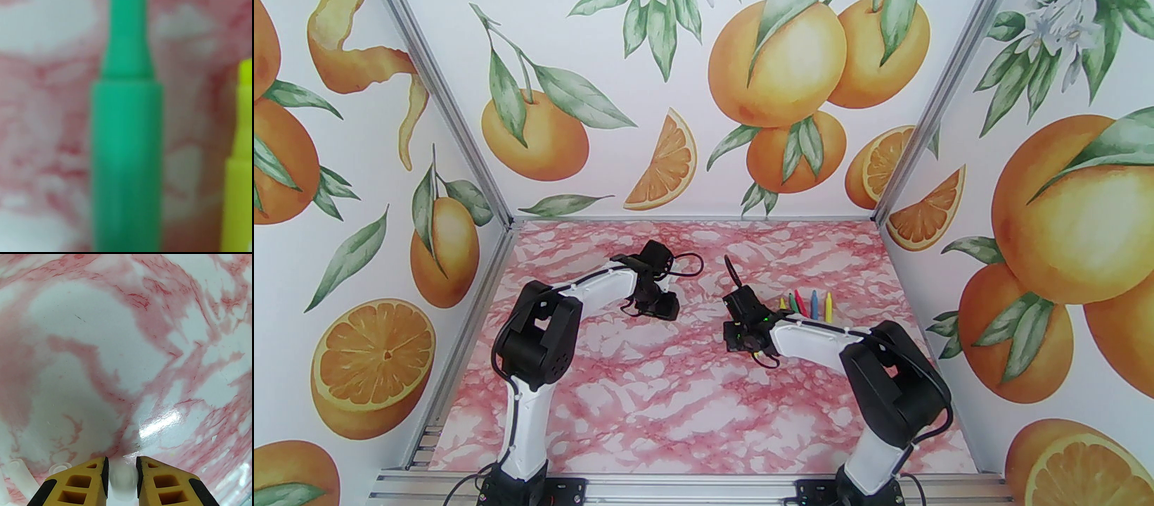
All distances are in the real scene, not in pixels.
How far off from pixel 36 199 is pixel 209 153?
53 millimetres

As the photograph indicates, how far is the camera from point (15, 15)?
0.103 meters

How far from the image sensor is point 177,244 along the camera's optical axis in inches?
3.91

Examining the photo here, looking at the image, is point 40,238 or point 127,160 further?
point 40,238

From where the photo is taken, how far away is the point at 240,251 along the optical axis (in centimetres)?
8.5

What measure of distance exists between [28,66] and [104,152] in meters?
0.049

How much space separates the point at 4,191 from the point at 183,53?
6.8 cm

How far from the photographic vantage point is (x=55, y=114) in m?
0.102

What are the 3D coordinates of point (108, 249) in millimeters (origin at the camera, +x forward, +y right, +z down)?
(68, -4, 25)

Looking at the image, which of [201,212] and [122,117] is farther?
[201,212]

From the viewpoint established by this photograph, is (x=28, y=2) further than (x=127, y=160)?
Yes

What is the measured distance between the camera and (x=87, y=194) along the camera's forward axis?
0.102 m

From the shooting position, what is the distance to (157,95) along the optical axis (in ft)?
0.219

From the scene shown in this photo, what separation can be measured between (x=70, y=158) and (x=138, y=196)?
0.132 feet

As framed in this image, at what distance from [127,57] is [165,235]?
0.058 m

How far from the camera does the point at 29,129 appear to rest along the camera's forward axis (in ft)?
0.338

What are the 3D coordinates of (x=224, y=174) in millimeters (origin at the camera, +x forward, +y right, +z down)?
(98, 28, 14)

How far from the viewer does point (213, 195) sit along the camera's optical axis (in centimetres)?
9.8

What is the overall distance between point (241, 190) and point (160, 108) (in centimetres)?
3.5

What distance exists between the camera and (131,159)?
0.215 feet

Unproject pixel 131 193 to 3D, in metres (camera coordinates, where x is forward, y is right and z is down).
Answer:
(0.066, 0.001, 0.013)
